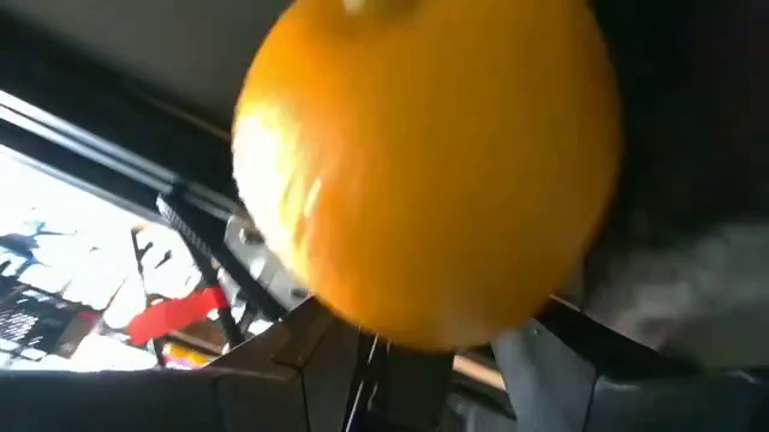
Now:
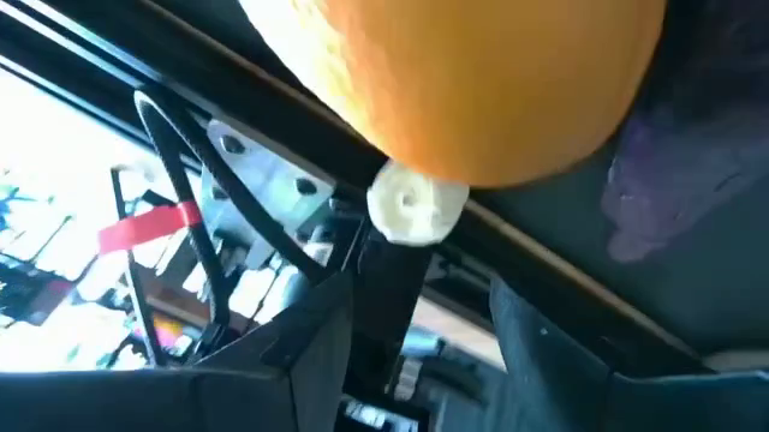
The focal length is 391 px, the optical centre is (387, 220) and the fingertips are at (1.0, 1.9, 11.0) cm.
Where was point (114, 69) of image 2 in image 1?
[141, 174]
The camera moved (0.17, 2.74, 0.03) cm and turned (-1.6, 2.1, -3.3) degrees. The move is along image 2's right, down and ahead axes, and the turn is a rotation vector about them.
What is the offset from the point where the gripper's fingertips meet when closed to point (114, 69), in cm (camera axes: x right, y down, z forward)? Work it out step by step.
Same point in image 1: (141, 174)
Lens distortion: small
With the camera's turn undone = (141, 174) rotated by (1.6, -2.1, 3.3) degrees = (123, 147)
Disparity in y = 147 − 69 = 78 px
Pixels from centre = 147 − 220 = -73 px
Depth = (focal length × move down − pixels from centre × move ahead) / disparity = (391 × 2.74 − (-73) × 0.03) / 78 = (1071.34 − (-2.19)) / 78 = 1073.53 / 78 = 13.8 cm
Right of the camera ≈ -9.8 cm
Down from the camera ≈ -5.4 cm
Offset = (right, down, depth) − fingertips = (-9.8, -5.4, 13.8) − (1.0, 1.9, 11.0) = (-10.8, -7.3, 2.8) cm
Between the fingers? no
